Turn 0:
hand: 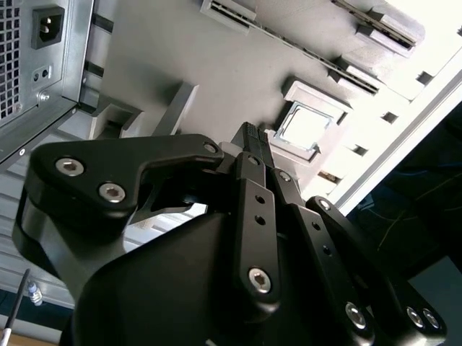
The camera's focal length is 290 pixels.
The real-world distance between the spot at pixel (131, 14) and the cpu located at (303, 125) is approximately 16 cm.
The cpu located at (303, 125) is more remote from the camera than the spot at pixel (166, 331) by 19 cm.
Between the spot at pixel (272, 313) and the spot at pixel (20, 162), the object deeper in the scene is the spot at pixel (20, 162).
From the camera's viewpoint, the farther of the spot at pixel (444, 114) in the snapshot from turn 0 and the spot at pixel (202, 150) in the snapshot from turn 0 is the spot at pixel (444, 114) in the snapshot from turn 0.
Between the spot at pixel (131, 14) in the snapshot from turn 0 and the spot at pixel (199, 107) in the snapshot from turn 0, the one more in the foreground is the spot at pixel (131, 14) in the snapshot from turn 0.
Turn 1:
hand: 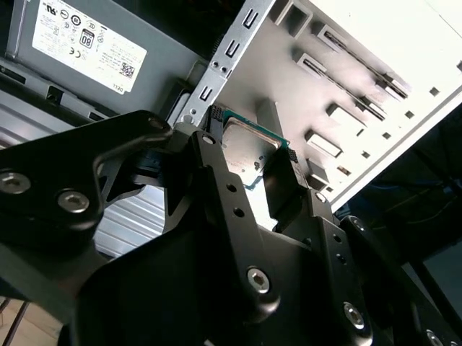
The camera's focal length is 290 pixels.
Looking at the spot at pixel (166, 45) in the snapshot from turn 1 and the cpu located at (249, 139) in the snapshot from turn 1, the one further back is the spot at pixel (166, 45) in the snapshot from turn 1.
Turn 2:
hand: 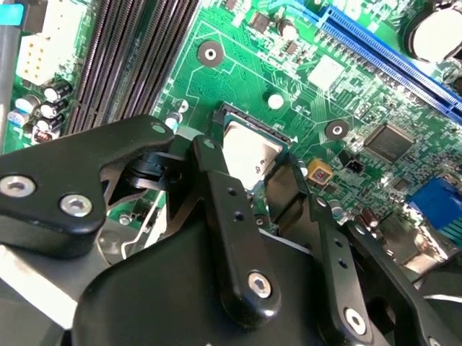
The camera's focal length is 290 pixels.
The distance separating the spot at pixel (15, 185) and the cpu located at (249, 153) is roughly 11 cm.
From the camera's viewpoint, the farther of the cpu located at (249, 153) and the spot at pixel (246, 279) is the cpu located at (249, 153).
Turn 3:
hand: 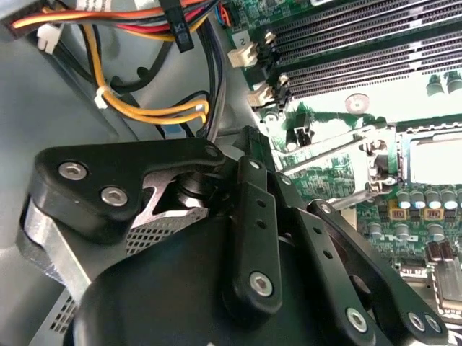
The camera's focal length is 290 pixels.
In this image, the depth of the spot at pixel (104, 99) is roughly 11 cm.
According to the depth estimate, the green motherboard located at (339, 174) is 18 cm from the camera.
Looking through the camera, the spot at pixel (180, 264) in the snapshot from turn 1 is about 7 cm away.
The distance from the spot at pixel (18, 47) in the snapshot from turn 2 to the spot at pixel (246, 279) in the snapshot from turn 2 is 15 cm.
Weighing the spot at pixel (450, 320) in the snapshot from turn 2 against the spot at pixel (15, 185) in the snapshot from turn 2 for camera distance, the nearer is the spot at pixel (15, 185) in the snapshot from turn 2.
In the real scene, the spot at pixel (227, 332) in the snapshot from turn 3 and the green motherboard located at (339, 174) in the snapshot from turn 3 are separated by 14 cm, point to point.
